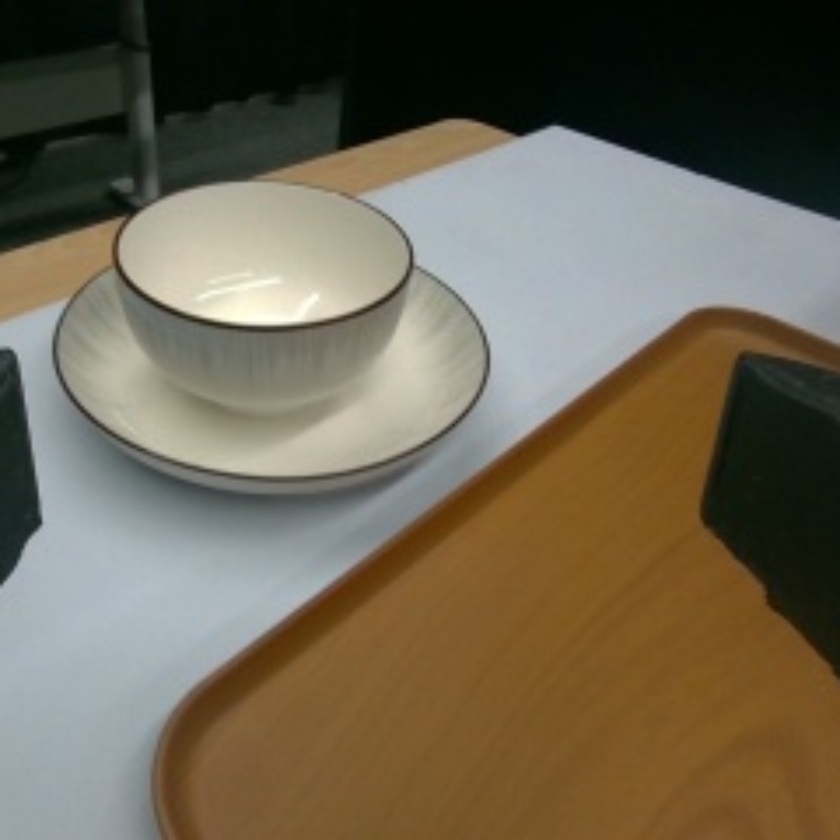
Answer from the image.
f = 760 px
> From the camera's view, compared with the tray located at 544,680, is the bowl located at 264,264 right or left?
Left.
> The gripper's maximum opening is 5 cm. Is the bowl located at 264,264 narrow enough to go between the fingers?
No.
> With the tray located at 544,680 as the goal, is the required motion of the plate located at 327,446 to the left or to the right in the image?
Right.
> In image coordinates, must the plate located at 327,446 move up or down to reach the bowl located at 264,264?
Up.
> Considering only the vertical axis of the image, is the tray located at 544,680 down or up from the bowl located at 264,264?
Down.
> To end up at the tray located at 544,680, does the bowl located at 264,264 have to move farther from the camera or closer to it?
Closer.
